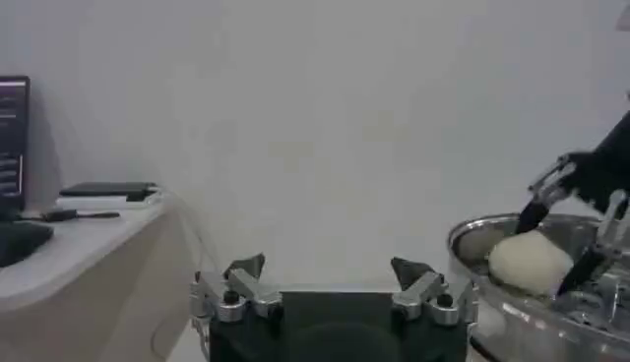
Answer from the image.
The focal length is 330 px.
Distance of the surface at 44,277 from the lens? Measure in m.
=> It's about 0.362 m away.
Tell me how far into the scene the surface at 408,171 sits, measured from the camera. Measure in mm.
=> Depth: 656 mm.
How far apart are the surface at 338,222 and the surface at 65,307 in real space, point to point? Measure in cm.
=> About 65.8 cm.
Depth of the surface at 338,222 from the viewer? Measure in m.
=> Looks like 0.682 m.
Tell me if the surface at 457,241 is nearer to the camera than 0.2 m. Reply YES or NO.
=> NO
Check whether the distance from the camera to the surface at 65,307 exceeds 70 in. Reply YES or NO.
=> NO
